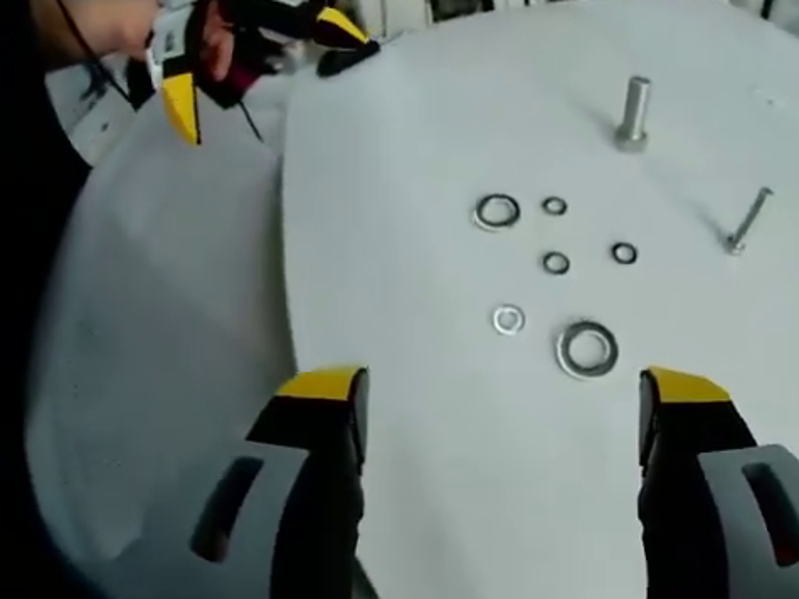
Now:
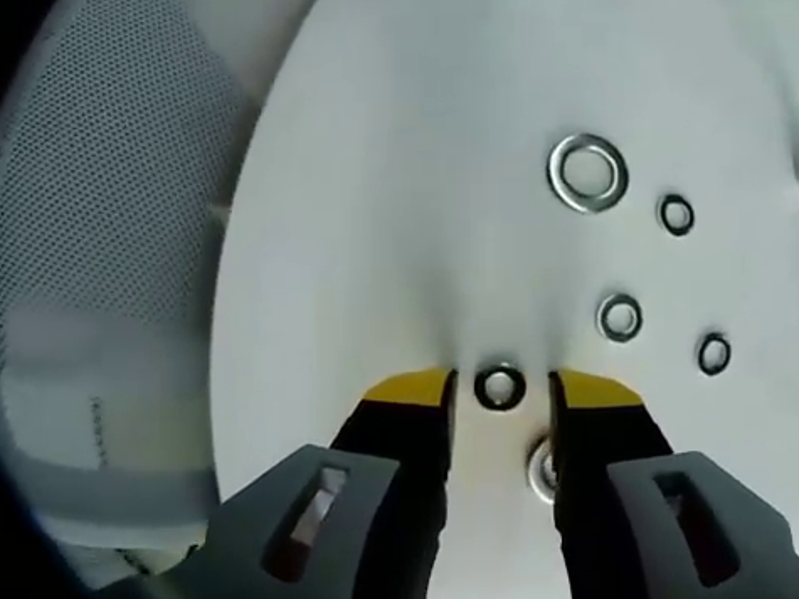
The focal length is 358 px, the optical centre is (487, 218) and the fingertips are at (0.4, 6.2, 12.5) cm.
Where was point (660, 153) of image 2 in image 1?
[530, 179]
